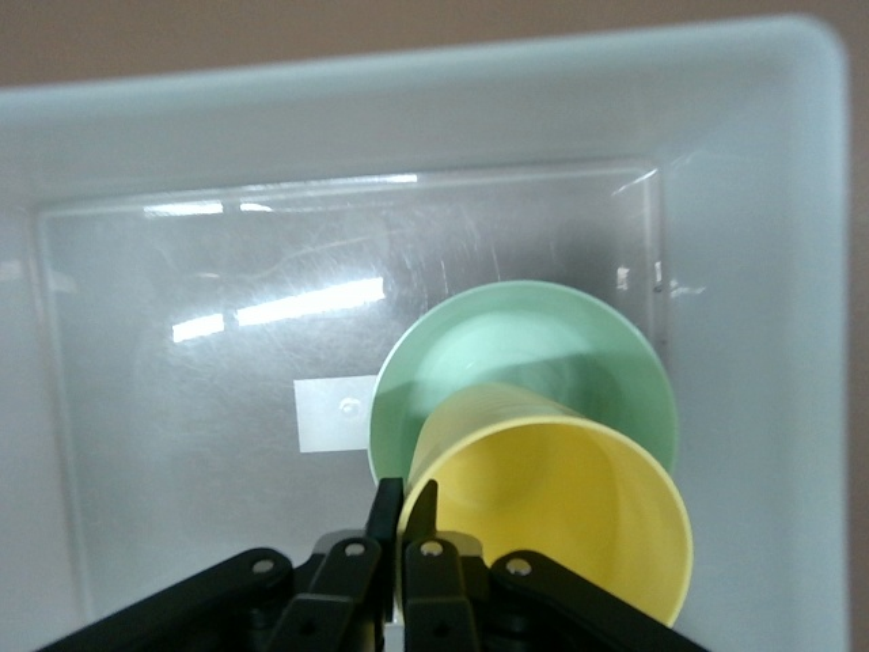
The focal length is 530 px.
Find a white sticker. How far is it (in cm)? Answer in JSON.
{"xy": [333, 406], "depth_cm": 25.1}
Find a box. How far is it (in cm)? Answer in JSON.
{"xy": [194, 220], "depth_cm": 24.5}
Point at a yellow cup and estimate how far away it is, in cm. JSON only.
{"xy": [532, 476], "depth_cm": 22.2}
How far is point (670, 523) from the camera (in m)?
0.15
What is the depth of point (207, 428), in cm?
25.4
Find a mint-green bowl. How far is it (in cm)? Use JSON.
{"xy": [545, 338], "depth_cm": 24.1}
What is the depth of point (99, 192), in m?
0.24
